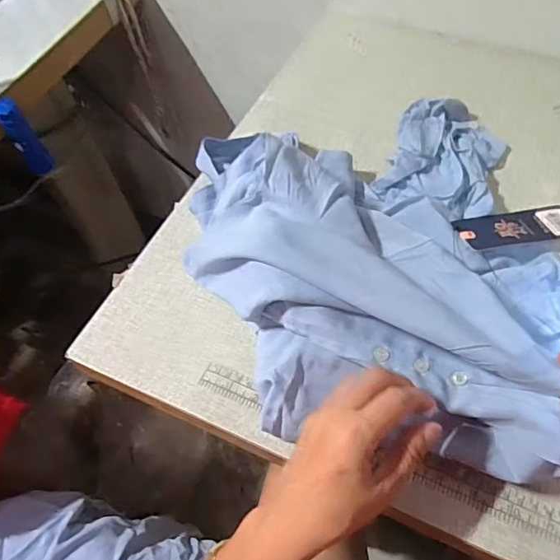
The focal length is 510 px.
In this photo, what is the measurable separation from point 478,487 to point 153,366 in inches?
10.80

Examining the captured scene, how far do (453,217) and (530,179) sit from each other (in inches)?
4.25

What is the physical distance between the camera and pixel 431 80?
1.973 feet

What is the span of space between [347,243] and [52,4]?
64.6 centimetres

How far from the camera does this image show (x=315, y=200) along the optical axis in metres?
0.421

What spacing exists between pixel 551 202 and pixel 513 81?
0.178 m

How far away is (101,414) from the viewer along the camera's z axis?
101.5 centimetres

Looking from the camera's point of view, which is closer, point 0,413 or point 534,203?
point 534,203

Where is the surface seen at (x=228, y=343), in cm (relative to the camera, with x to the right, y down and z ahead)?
(-4.3, 5.6, 43.4)

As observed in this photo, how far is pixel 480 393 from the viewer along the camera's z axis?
0.337 m

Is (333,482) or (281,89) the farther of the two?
(281,89)

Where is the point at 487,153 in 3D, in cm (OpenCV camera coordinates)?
(20.7, -12.2, 50.7)

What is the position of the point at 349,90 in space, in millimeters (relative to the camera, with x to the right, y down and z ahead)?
(82, -212, 603)

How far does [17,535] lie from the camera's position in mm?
604

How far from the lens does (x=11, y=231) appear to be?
1345mm

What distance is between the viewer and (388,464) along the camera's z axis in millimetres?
291

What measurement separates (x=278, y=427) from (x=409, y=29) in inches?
21.79

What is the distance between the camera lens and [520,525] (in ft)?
1.067

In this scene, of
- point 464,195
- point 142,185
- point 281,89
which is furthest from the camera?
point 142,185

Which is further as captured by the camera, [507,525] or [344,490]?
[507,525]

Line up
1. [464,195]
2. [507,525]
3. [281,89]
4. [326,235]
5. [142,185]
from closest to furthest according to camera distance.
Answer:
1. [507,525]
2. [326,235]
3. [464,195]
4. [281,89]
5. [142,185]

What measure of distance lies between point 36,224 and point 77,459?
656mm

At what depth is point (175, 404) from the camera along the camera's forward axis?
1.324 feet
